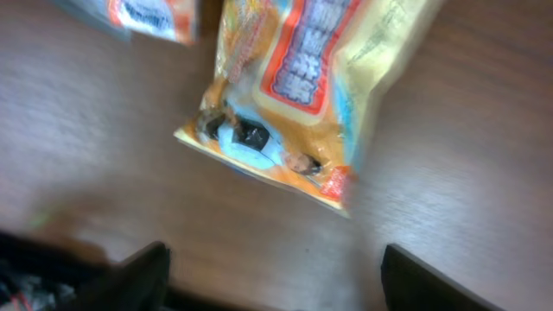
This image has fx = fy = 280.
Is distance camera to the surface at (424, 161) smaller than 100 millimetres? Answer yes or no. -> no
What distance is the surface at (38, 254) from the camera at, in mm? Leave out the unit. -> 326
Depth-wise, the surface at (509, 47) or the surface at (391, 283): which comes first? -> surface at (391, 283)
Compare the surface at (283, 142) with the surface at (261, 263): which one is closer to the camera? -> surface at (283, 142)
Give the 3D distance separating the surface at (283, 142) and the surface at (509, 47). [mm] Leave out the unit. -> 162
